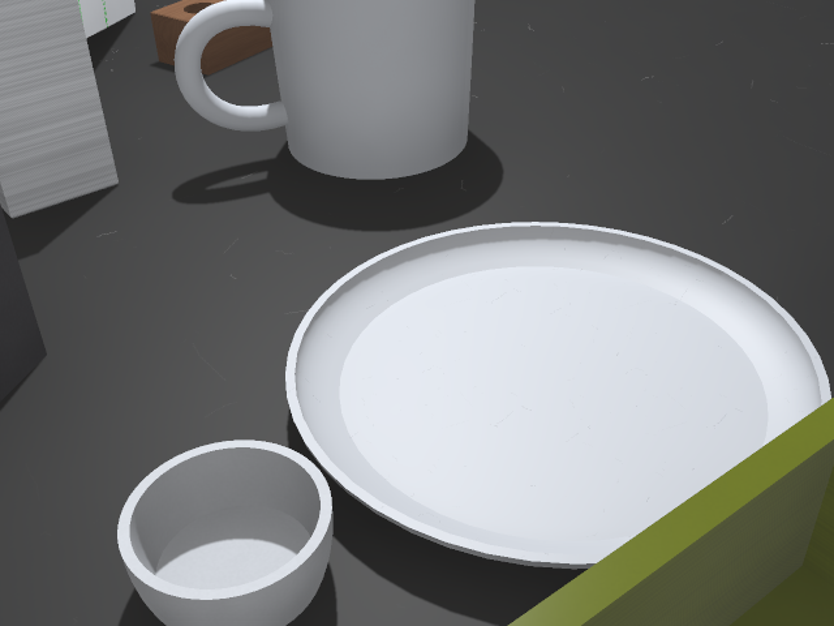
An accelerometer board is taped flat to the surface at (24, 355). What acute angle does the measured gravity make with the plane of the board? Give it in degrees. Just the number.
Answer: 0
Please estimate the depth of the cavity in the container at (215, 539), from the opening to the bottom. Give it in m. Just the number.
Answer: 0.017
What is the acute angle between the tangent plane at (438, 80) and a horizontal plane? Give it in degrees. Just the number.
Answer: 88
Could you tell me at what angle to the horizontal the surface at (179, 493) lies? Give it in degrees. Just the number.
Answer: 83
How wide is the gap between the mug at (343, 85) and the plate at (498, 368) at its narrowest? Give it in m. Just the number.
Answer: 0.064
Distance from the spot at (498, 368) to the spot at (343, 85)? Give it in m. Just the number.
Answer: 0.139
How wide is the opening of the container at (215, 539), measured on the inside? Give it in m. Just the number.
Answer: 0.042
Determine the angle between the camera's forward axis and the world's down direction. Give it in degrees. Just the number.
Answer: 55
